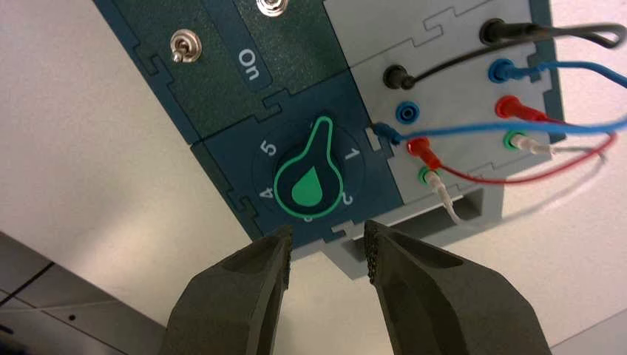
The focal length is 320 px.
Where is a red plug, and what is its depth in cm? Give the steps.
Position in the image: (418, 149)
Endpoints: (414, 138), (431, 169)
Size in the image = √((431 - 414)² + (169 - 138)²) = 35 px
Physical size ≈ 2.1 cm
Depth = focal length · physical size / size in the image = 320 · 2.1 / 35 = 19.2 cm
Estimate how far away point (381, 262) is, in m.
0.12
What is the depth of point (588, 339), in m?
0.38
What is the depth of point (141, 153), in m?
0.28
